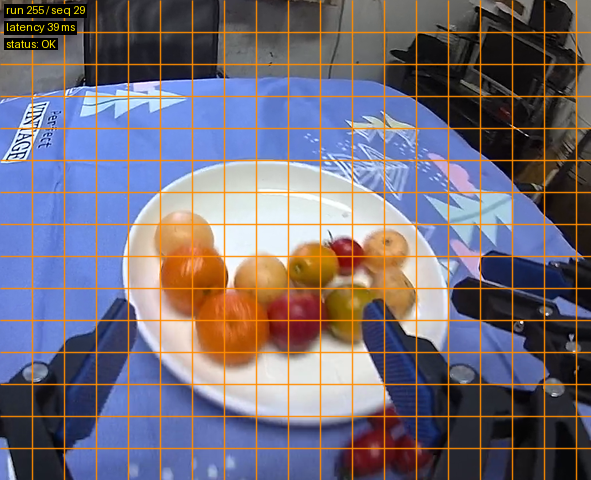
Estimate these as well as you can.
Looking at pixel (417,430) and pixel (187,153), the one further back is pixel (187,153).
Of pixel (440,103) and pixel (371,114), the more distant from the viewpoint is pixel (440,103).
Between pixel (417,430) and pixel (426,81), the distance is 62.7 inches.
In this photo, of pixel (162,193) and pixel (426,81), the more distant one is pixel (426,81).
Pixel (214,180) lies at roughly 12.3 inches from the camera.
